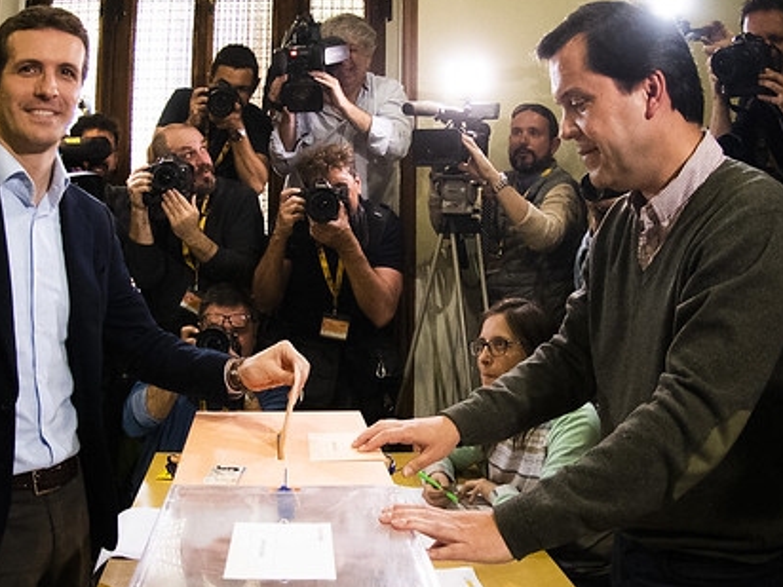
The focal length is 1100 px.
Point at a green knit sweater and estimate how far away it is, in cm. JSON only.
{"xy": [677, 384], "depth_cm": 146.7}
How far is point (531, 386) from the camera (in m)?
1.846
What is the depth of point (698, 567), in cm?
164.7
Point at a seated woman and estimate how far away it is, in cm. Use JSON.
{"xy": [527, 449], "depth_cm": 238.8}
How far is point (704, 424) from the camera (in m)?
1.449
